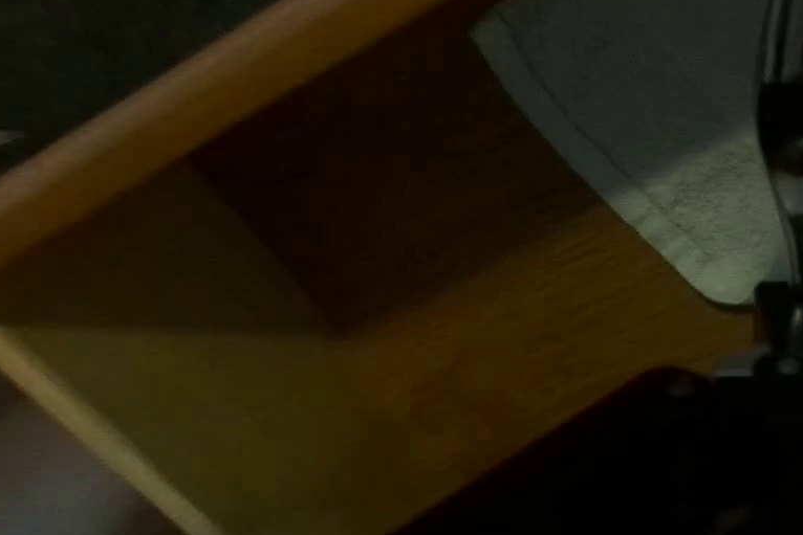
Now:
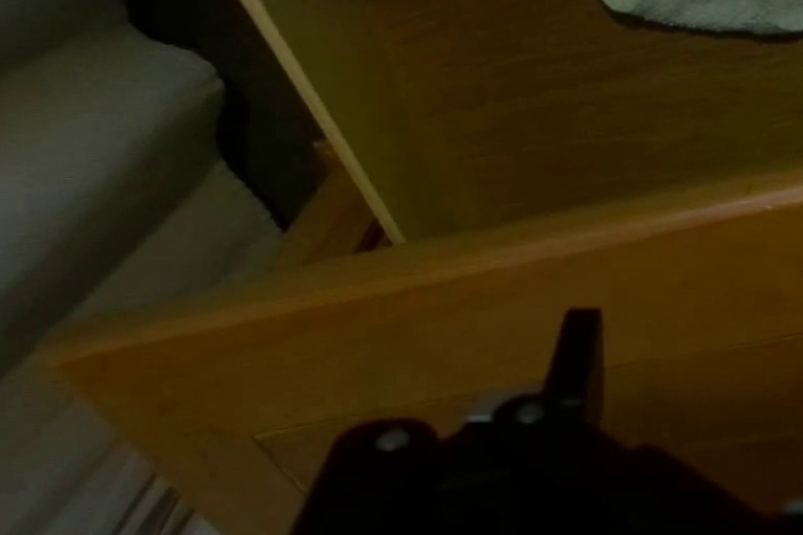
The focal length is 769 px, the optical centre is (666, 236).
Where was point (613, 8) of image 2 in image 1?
[713, 297]
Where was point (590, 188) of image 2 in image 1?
hidden
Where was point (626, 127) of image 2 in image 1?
hidden
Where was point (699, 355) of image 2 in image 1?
out of view
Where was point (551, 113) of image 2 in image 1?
hidden
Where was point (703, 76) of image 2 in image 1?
out of view
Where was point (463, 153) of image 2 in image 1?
hidden
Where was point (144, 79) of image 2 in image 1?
hidden
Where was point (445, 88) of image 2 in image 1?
[481, 440]
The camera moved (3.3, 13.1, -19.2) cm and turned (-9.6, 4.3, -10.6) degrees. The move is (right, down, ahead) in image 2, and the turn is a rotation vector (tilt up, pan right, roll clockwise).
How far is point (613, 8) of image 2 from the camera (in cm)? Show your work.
Match in image 1: (713, 297)
Lens distortion: small
Without the rotation = (713, 297) rotated by (9.6, -4.3, 10.6) degrees = (655, 171)
Shift in y = 171 - 8 = 163 px
Pixels from centre = 171 - 236 = -65 px
Depth = (focal length * move down - pixels from centre * move ahead) / shift = (769 * 13.1 - (-65) * (-19.2)) / 163 = (10073.9 - 1248) / 163 = 8825.9 / 163 = 54.1 cm
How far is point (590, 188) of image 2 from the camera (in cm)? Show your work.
Match in image 1: hidden, so can't triangulate
Estimated depth ~ 64.3 cm
